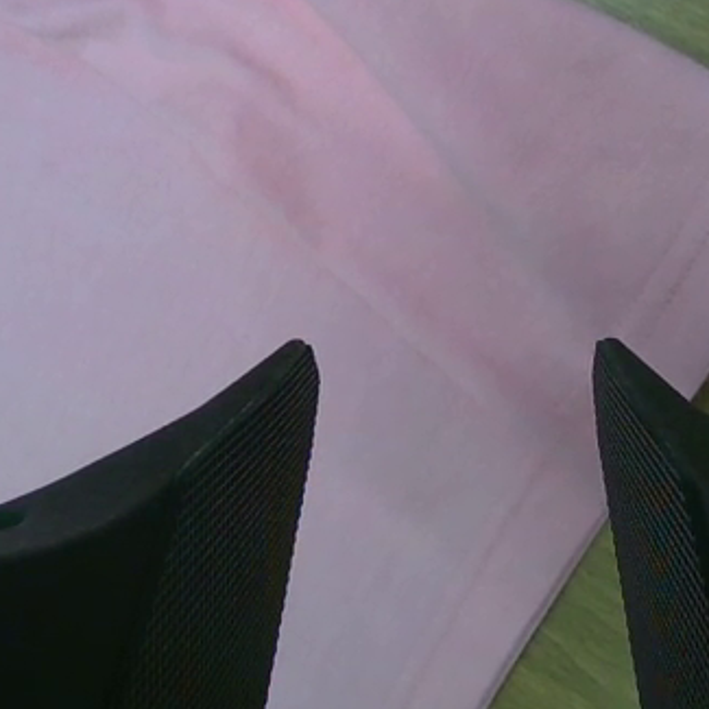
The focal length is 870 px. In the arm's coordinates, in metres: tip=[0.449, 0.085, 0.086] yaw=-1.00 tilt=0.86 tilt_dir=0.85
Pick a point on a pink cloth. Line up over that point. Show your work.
Pink cloth: pixel (145, 105)
Spot straight below the gripper: (544, 312)
Offset right in the picture ≈ -0.115 m
Offset up in the picture ≈ 0.056 m
Picture right, in the arm's axes = (cos(yaw), sin(yaw)) = (cos(-1.00), sin(-1.00)) = (0.540, -0.841)
Picture up, in the arm's axes = (-sin(yaw), cos(yaw)) = (0.841, 0.540)
Move = offset right * picture right + offset up * picture up = -0.115 * (0.540, -0.841) + 0.056 * (0.841, 0.540) = (-0.015, 0.127) m
Target = tip + move = (0.449, 0.085) + (-0.015, 0.127) = (0.434, 0.212) m
Length of the move = sqrt((-0.015)^2 + 0.127^2) = 0.128 m
Lined up to begin with (within 0.02 m)? 0.128 >= 0.02, so no
